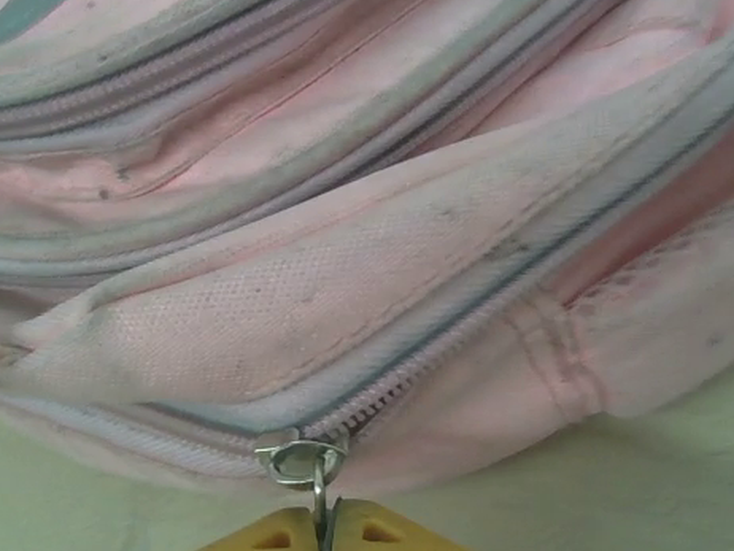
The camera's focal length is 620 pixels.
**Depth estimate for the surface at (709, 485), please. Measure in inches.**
5.1 in

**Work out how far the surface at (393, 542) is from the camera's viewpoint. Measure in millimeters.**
78 mm

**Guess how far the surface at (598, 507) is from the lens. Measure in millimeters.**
133 mm

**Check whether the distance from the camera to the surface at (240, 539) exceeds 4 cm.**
yes

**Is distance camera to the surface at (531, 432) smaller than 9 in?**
yes

